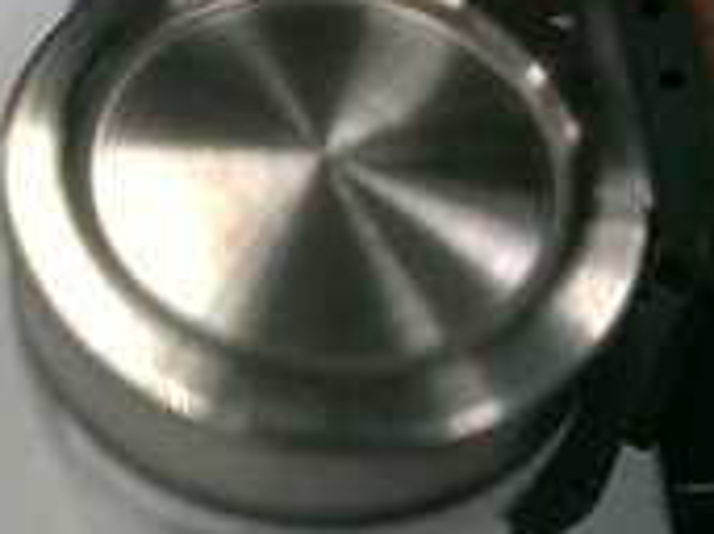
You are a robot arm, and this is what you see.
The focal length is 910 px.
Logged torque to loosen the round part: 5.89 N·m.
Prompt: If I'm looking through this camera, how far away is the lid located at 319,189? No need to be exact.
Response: About 10 centimetres

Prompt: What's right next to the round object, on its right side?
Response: Dark, gripper-like parts are next to it on the right.

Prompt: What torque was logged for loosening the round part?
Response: 5.89 N·m

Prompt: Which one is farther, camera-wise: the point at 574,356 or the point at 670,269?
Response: The point at 670,269

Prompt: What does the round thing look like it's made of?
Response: Brushed metal, probably steel

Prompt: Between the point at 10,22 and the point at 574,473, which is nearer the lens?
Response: The point at 574,473

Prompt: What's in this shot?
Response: A close-up, slightly blurry view of a round, shiny silver object that looks like a lid, with dark gripper-like parts along the right side.

